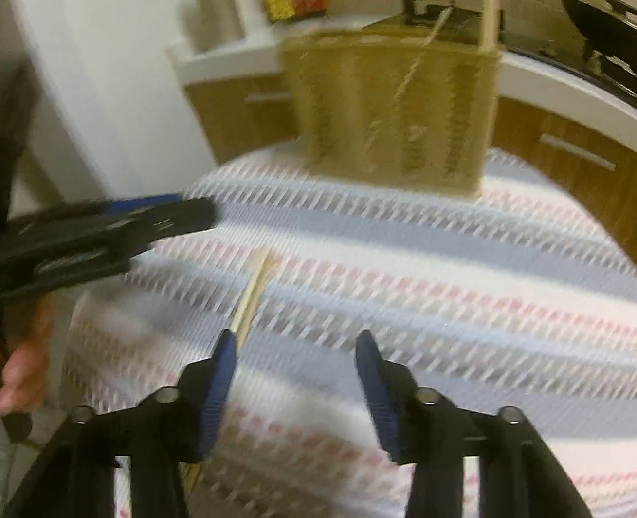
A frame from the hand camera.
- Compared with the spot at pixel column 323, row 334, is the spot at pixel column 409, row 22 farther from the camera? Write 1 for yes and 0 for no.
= 1
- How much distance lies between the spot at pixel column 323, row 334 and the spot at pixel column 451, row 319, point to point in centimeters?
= 9.2
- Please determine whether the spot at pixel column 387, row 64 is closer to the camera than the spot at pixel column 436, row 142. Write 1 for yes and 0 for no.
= 1
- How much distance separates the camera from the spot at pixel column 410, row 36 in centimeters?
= 21.1
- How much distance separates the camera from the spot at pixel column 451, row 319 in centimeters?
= 19.3
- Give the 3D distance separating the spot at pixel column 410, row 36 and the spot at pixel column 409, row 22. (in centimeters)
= 36.7
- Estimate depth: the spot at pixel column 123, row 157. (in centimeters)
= 41.4
